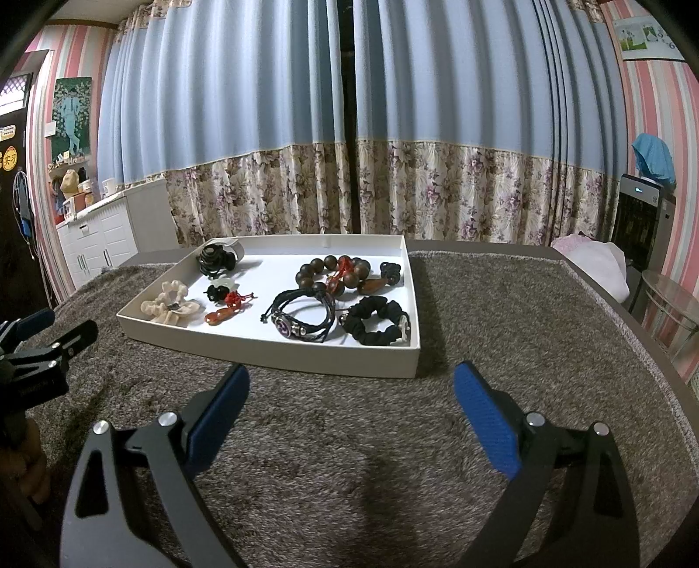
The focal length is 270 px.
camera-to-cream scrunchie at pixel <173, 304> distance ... 27.0 cm
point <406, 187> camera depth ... 139.7 cm
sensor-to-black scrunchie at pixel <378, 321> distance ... 26.7 cm
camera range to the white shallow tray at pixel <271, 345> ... 20.0 cm
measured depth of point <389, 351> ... 18.7 cm
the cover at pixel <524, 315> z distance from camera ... 26.2 cm
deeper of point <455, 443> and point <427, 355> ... Point <427, 355>
